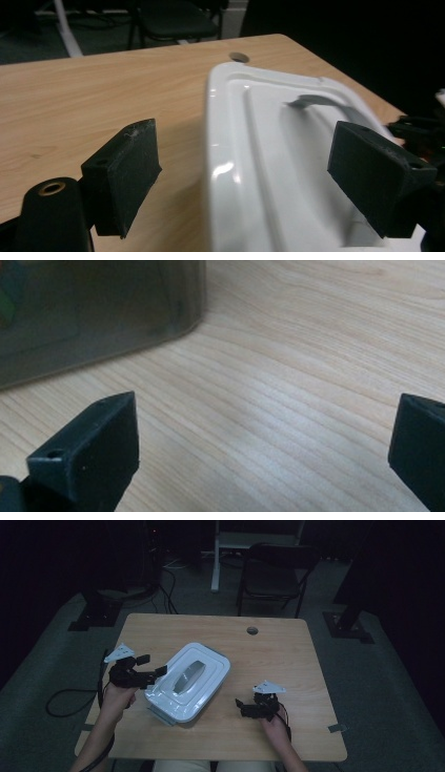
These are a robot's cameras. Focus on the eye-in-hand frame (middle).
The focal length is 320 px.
Is the spot at pixel (51,288) or the spot at pixel (290,388) the nearer one? Answer in a sentence.
=> The spot at pixel (290,388) is nearer.
Which is nearer in depth, the spot at pixel (410,441) or the spot at pixel (208,471)? Tell me briefly.
=> Looks like the spot at pixel (410,441).
How much more distant than the spot at pixel (39,368) is the spot at pixel (39,285)? Answer in a sentence.
=> The spot at pixel (39,285) is 0.038 metres farther back.
depth from camera for the spot at pixel (441,379)
Tell me briefly.
=> Close to 0.153 metres.
How far from the spot at pixel (410,441) is the spot at pixel (290,388)? Tell me briefly.
=> ~0.075 metres
Measure how far the spot at pixel (441,379) and the spot at pixel (39,368) are from each other. Tell me briefly.
=> Roughly 0.208 metres.
